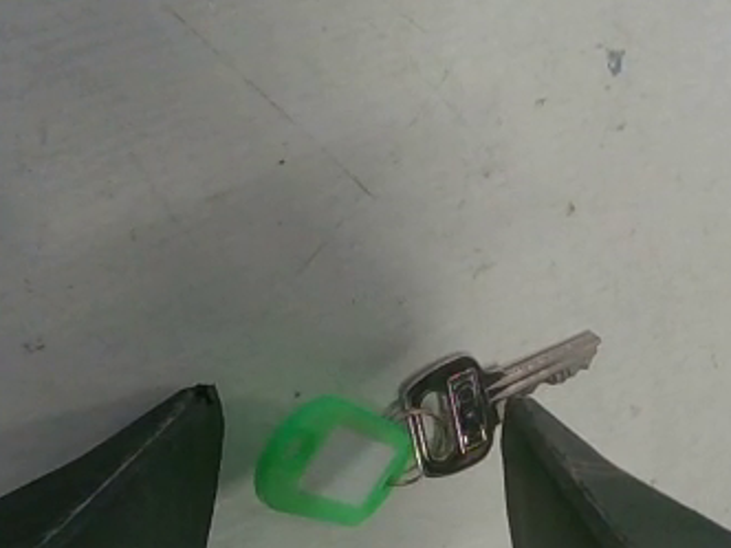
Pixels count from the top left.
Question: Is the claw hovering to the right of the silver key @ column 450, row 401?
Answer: No

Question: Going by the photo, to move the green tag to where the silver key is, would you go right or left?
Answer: right

